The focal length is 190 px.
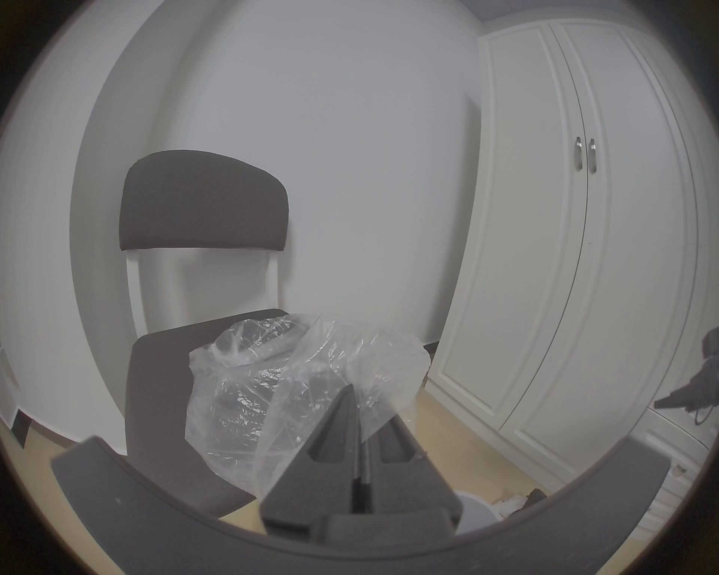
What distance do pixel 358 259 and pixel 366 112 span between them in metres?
0.540

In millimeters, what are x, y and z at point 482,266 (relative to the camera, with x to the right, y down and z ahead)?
(444, -79, 627)

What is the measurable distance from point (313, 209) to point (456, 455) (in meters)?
0.987

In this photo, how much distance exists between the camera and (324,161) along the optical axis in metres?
0.538

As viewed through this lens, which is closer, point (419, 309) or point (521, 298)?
point (521, 298)

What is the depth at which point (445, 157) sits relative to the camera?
0.757 meters

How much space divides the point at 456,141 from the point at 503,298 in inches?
31.11

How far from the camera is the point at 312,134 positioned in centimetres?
49.0

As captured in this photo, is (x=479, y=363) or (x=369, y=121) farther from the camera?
(x=479, y=363)

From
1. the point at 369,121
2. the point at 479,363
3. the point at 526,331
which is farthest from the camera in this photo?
the point at 479,363

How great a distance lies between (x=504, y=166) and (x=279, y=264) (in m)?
0.841

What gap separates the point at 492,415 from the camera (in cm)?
55.0

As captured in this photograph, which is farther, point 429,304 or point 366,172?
point 429,304

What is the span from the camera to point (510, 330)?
533 millimetres

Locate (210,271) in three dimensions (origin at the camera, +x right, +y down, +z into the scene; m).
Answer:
(-0.431, -0.049, 0.476)

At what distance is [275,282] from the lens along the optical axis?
51.2cm

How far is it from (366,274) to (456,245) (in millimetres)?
581

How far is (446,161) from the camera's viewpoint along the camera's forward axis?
0.771 m

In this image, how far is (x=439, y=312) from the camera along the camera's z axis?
3.527ft

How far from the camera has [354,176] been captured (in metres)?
0.600

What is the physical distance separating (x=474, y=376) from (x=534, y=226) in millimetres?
572

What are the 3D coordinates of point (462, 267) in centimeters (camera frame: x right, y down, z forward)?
(39.8, -7.9, 69.7)

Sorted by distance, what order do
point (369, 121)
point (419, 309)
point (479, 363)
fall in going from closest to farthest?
point (369, 121), point (479, 363), point (419, 309)
